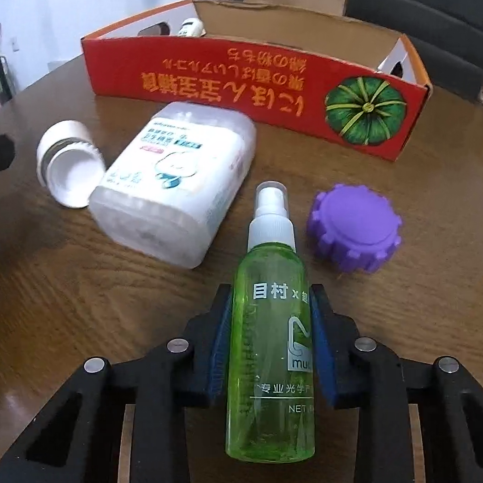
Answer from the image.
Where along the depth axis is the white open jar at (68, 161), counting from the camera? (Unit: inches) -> 5.4 inches
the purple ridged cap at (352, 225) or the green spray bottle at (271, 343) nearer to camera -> the green spray bottle
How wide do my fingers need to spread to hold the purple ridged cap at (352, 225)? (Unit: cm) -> 5.1 centimetres
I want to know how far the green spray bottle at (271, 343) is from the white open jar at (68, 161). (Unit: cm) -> 15.1 centimetres
